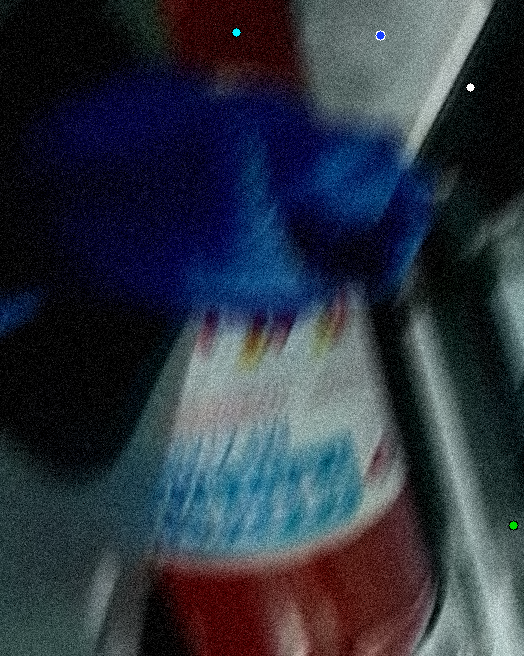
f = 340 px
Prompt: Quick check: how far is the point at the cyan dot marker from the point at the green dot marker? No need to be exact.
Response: 48 centimetres

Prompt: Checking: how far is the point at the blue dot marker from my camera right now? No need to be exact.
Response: 21 centimetres

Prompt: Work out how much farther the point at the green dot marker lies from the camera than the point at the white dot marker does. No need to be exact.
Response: 5 centimetres

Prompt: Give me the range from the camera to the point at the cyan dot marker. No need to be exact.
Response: 14 centimetres

